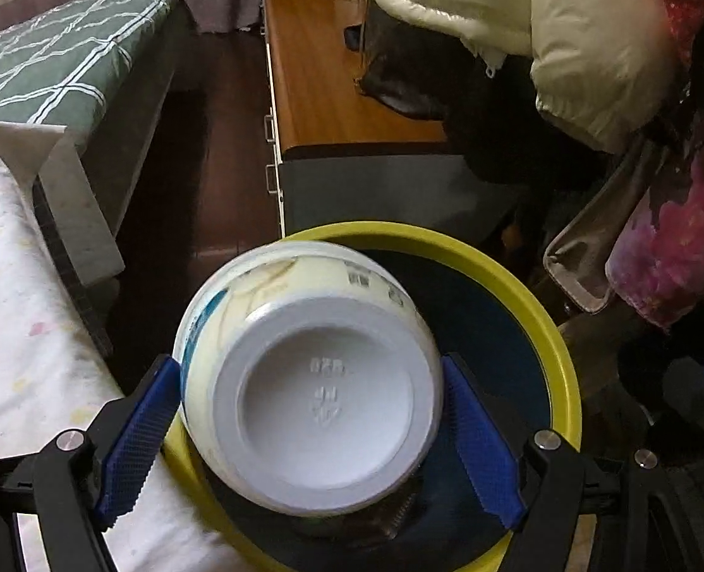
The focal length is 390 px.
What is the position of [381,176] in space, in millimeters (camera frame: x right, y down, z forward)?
(47, -165, 576)

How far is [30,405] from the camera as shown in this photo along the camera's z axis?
0.12 metres

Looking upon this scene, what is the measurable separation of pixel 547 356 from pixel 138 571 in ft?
0.79

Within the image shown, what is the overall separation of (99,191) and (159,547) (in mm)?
867

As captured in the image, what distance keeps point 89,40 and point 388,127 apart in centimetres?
98.5

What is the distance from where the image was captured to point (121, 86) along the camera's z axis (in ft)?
2.67

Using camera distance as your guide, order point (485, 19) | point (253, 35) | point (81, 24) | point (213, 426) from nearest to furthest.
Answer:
point (213, 426) < point (485, 19) < point (81, 24) < point (253, 35)

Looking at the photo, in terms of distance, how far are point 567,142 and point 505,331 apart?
0.21 m

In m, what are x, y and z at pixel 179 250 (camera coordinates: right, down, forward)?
(-0.567, -0.113, 1.187)

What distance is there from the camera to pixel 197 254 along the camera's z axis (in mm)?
1192

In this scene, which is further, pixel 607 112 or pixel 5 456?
pixel 607 112

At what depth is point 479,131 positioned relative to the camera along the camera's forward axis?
35.1cm

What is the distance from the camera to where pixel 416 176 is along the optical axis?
1.921ft

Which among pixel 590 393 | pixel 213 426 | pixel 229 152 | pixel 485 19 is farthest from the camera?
pixel 229 152

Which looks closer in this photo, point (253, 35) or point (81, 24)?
point (81, 24)

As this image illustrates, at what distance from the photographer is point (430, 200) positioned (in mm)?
635

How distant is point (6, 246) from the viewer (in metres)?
0.16

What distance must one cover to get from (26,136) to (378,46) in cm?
51.3

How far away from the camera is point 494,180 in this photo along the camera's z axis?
38.1cm

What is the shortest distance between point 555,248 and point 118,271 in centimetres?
54.6

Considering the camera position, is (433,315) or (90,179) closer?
(433,315)

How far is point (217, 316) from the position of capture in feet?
0.31

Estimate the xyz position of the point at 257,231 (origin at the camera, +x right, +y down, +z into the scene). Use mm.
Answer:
(-318, -183, 1275)
